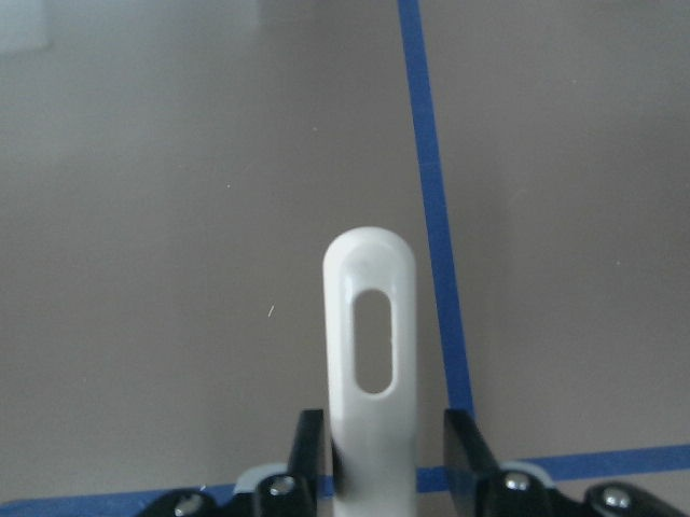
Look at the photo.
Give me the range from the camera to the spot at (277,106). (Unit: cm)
22.9

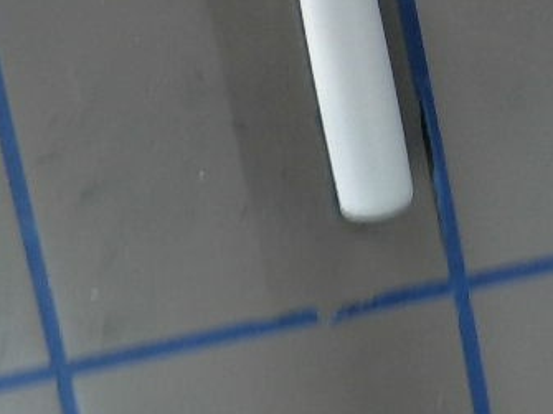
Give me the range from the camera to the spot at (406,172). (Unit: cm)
39.1

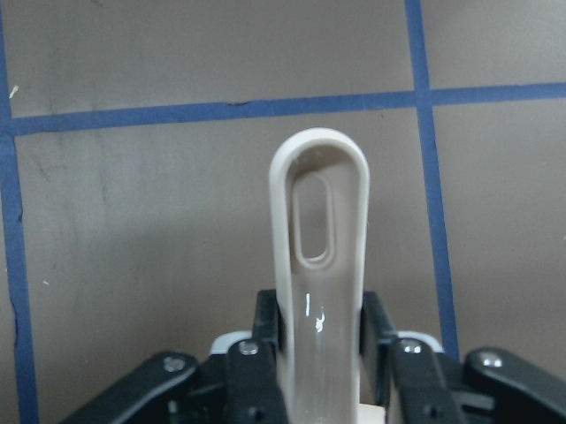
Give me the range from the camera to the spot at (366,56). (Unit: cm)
24.5

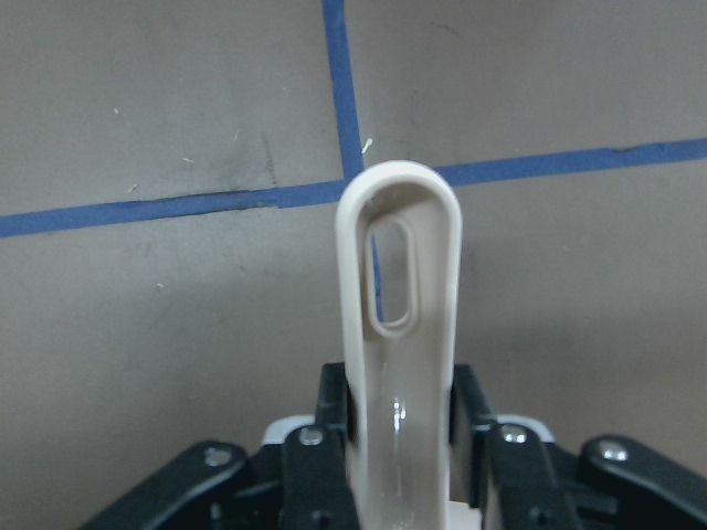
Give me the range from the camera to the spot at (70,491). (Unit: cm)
24.0

